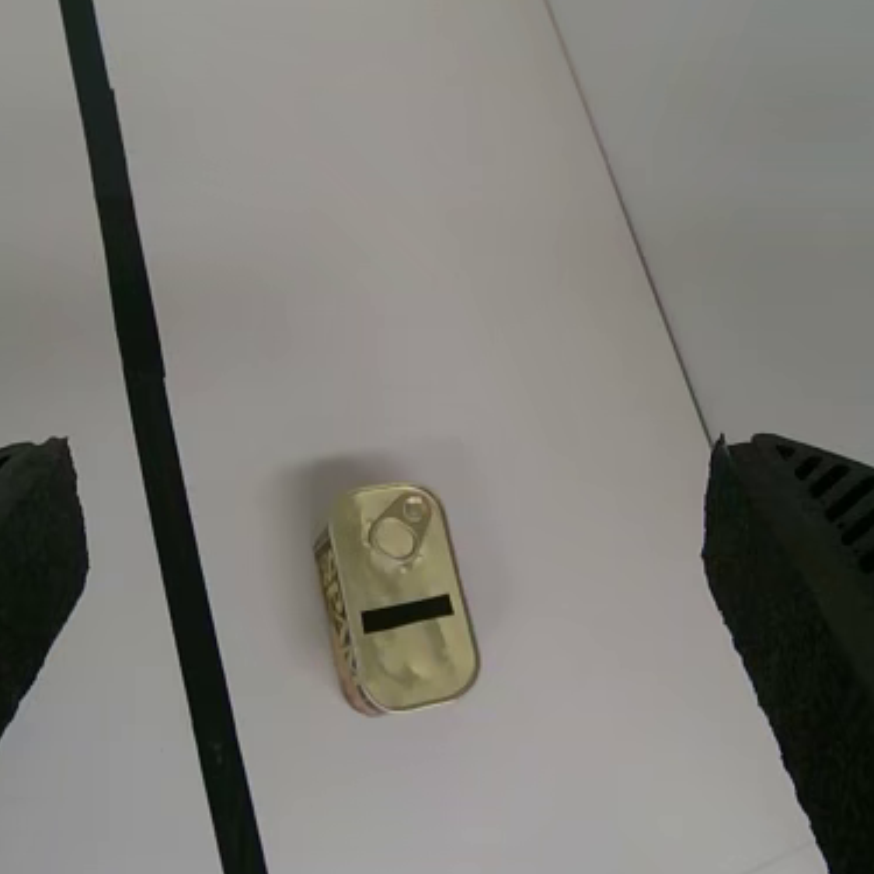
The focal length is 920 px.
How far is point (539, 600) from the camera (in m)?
0.478
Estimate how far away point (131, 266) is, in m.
0.474
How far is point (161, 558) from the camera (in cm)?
42.6
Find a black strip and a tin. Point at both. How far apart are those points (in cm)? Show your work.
Black strip: pixel (203, 672), depth ~ 41.3 cm
Tin: pixel (383, 551), depth ~ 41.4 cm
Offset in the image plane ~ 9.8 cm
Depth offset = 41.4 - 41.3 = 0.1 cm
Straight-line distance = sqrt(offset in the image plane**2 + depth offset**2) = sqrt(9.8**2 + 0.1**2) = 9.8 cm
